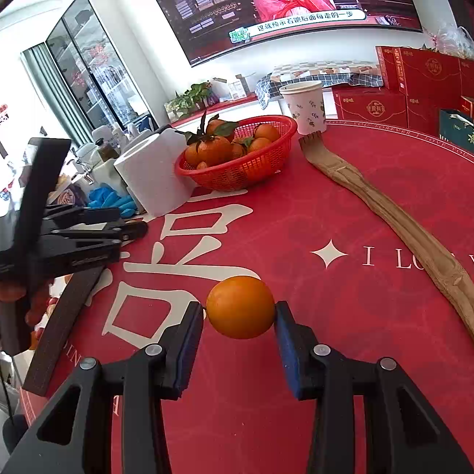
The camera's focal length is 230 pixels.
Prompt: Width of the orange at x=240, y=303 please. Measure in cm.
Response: 3.4 cm

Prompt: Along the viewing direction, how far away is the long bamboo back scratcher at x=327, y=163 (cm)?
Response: 23.3 cm

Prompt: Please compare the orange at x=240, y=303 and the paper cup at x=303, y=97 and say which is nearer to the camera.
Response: the orange

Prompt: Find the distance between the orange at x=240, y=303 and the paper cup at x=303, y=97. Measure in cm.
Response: 31.5 cm

